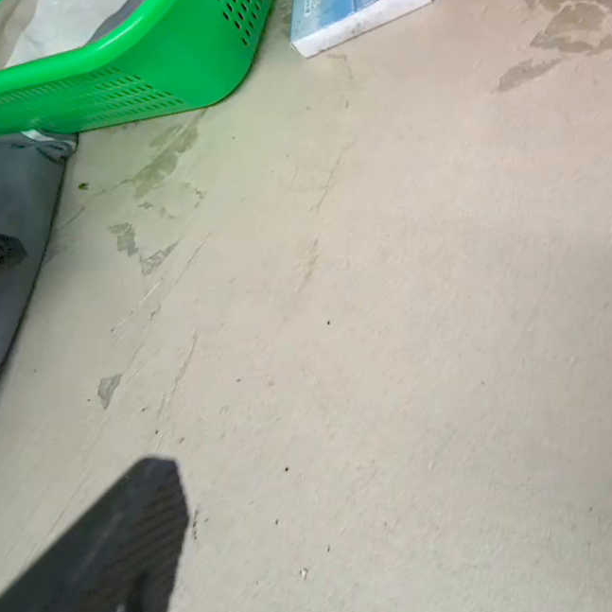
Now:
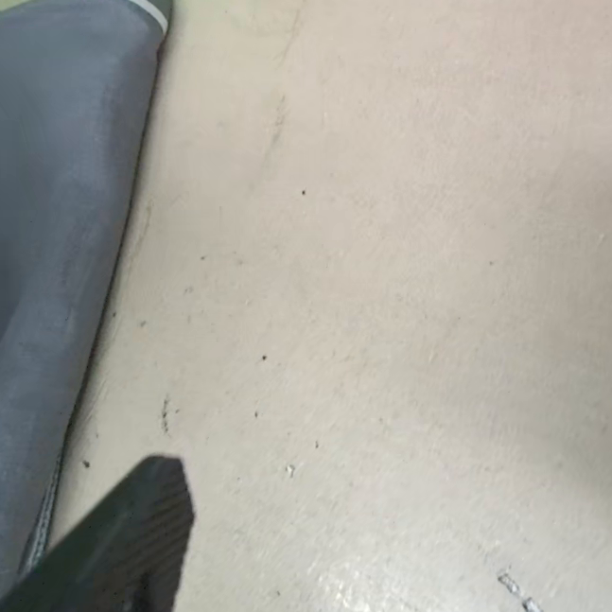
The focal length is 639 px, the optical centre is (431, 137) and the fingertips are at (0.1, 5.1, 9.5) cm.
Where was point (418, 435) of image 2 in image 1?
[417, 537]
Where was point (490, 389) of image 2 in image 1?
[479, 494]
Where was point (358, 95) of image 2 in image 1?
[377, 240]
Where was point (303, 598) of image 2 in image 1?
out of view
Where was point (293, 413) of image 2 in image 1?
[309, 520]
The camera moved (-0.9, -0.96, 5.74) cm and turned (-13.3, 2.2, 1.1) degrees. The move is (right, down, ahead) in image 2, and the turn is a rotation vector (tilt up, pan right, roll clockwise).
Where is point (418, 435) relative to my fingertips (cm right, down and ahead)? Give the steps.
In image 1: (417, 537)
Lens distortion: small, but non-square pixels can throw off triangulation
Depth ≈ 21.1 cm
Right of the camera ≈ -0.4 cm
Down from the camera ≈ 9.2 cm
From the fingertips = (right, down, depth) − fingertips = (-0.4, 9.2, 21.1) − (0.1, 5.1, 9.5) = (-0.5, 4.1, 11.6) cm
Between the fingers? no
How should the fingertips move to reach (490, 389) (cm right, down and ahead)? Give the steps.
In image 1: (479, 494)
Lens distortion: small, but non-square pixels can throw off triangulation
Depth ≈ 20.6 cm
Right of the camera ≈ 1.9 cm
Down from the camera ≈ 7.6 cm
From the fingertips = (right, down, depth) − fingertips = (1.9, 7.6, 20.6) − (0.1, 5.1, 9.5) = (1.8, 2.5, 11.1) cm
Between the fingers? no
